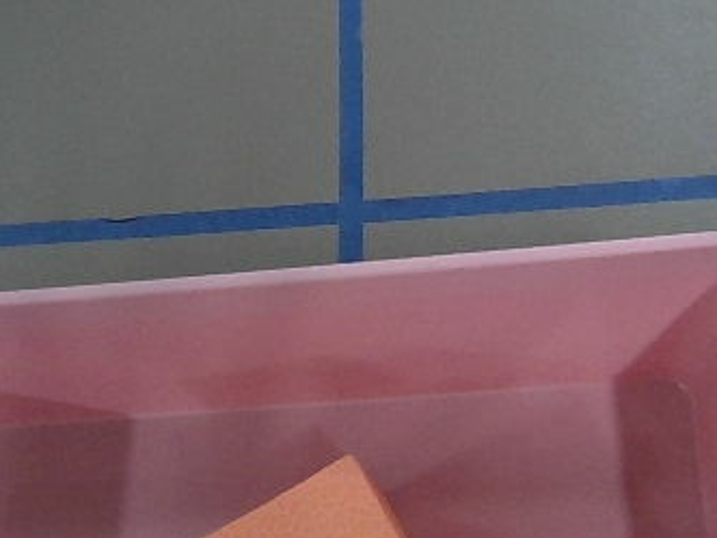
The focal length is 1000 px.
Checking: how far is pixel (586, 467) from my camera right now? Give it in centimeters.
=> 34.3 cm.
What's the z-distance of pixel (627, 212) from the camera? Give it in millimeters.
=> 382 mm.
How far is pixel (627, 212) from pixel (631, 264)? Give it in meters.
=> 0.115 m.
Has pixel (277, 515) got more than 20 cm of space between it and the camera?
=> Yes.
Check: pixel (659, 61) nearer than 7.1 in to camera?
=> No.
